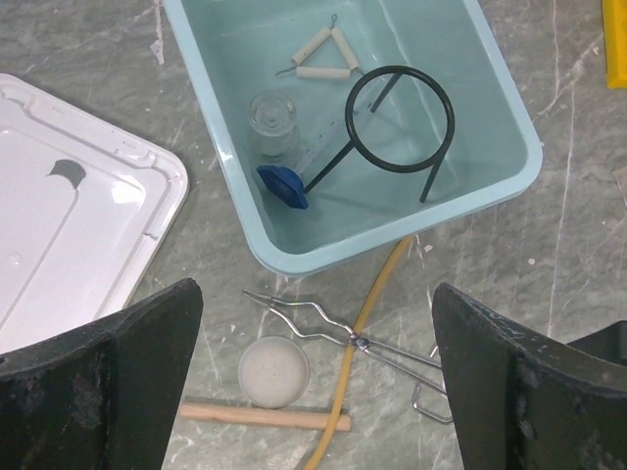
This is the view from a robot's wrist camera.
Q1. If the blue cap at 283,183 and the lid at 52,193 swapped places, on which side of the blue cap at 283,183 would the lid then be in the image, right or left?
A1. Right.

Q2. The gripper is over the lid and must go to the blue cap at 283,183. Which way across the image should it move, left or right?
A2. Right.

